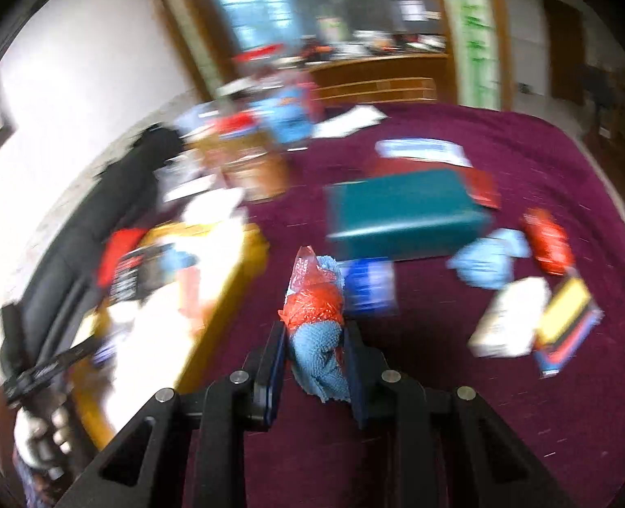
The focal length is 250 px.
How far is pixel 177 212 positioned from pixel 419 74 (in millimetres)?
1051

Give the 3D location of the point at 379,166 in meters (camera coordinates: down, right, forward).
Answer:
(-0.127, 0.096, 0.338)

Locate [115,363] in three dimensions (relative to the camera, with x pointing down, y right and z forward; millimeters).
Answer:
(136, -251, 222)

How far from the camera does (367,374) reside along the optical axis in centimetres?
7.7

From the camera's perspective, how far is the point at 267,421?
0.209 feet

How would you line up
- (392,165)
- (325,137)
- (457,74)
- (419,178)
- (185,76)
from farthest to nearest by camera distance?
(185,76)
(457,74)
(325,137)
(392,165)
(419,178)

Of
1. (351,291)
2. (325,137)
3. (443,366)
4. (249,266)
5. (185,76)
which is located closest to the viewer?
(443,366)

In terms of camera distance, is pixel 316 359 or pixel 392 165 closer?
pixel 316 359

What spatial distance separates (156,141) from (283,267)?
1372mm

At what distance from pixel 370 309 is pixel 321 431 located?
106 millimetres

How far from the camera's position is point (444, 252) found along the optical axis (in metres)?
0.22

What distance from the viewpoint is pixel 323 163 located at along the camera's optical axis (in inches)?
15.91

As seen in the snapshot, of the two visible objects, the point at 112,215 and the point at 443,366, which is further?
the point at 112,215

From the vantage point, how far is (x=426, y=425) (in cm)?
5.1

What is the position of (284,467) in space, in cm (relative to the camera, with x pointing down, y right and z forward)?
(16.6, -2.2, 14.2)

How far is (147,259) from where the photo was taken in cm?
30.6

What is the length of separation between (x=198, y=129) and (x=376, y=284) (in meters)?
0.44

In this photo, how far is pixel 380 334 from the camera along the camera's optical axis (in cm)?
19.8

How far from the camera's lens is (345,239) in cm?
21.8

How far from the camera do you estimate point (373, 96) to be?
933mm

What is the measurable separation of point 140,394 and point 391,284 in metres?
0.29

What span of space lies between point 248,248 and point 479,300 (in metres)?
0.24

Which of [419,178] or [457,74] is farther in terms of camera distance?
[457,74]
